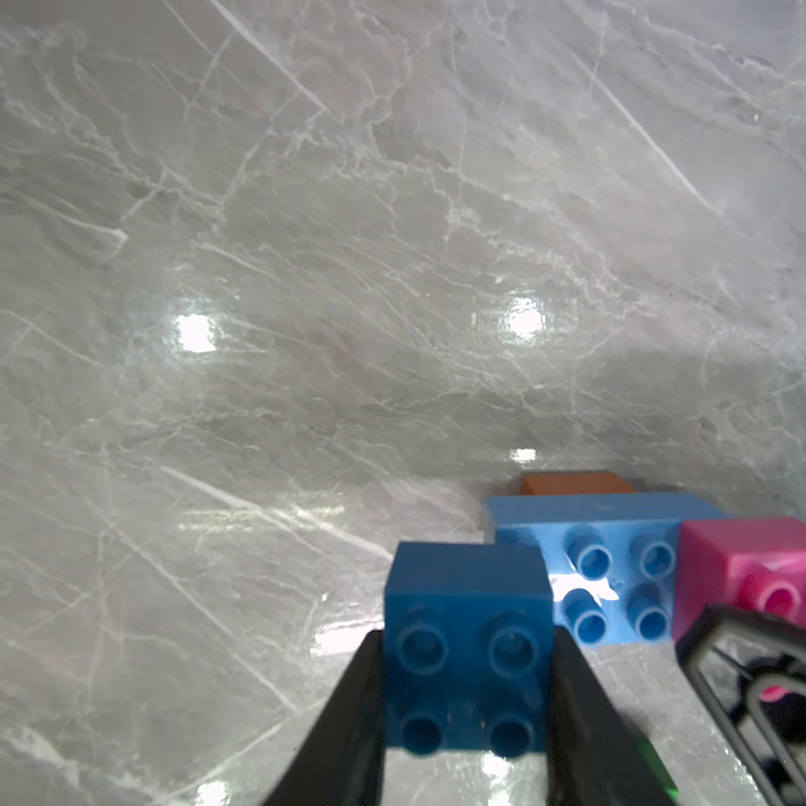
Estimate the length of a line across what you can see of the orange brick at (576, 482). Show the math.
Actual size: about 3.4 cm
Endpoints: (522, 484), (626, 482)
Size in pixels = sqrt((626 - 522)^2 + (484 - 482)^2) = 104 px
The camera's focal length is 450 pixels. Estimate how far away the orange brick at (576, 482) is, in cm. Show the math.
Distance from the camera = focal length * actual size / size in pixels = 450 * 3.4 / 104 = 14.7 cm
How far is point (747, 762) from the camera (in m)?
0.093
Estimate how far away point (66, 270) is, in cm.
13.3
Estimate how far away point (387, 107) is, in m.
0.138
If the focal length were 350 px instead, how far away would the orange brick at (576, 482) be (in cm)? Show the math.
Distance from the camera = focal length * actual size / size in pixels = 350 * 3.4 / 104 = 11.4 cm
